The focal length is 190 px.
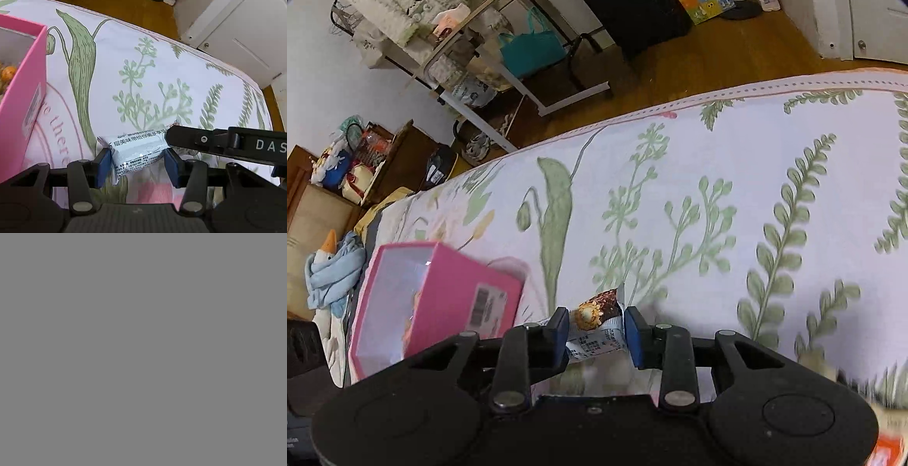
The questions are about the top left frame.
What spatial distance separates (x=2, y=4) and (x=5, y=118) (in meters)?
0.293

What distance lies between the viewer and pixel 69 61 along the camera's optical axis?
0.234m

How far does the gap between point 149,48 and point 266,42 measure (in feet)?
3.989

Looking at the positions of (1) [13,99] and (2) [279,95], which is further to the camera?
(2) [279,95]

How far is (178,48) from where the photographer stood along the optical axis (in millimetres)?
365

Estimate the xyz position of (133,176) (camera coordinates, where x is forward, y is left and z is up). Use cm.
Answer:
(20.5, 1.1, -6.7)

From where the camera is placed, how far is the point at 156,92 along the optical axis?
0.916 feet

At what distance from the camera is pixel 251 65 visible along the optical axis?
1.287m

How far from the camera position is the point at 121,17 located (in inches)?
40.29

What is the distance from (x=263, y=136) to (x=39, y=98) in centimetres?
19.1

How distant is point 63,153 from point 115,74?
13.2 cm

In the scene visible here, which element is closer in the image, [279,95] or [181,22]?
[181,22]

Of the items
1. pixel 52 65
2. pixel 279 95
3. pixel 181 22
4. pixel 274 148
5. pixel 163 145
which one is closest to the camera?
pixel 274 148

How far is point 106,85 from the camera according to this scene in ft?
0.805

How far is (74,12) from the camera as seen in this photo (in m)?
0.289

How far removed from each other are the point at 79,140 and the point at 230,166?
0.158 meters

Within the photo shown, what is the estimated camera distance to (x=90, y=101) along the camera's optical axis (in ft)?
0.739

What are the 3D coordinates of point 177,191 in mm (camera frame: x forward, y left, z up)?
(228, -45, -98)

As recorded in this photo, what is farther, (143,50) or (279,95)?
(279,95)

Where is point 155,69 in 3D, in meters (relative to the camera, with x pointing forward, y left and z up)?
(0.300, -0.019, 0.077)

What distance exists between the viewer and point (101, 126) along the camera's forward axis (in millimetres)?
218

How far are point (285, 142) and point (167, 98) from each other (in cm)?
21.0

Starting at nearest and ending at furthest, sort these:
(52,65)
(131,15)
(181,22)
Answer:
(52,65), (131,15), (181,22)
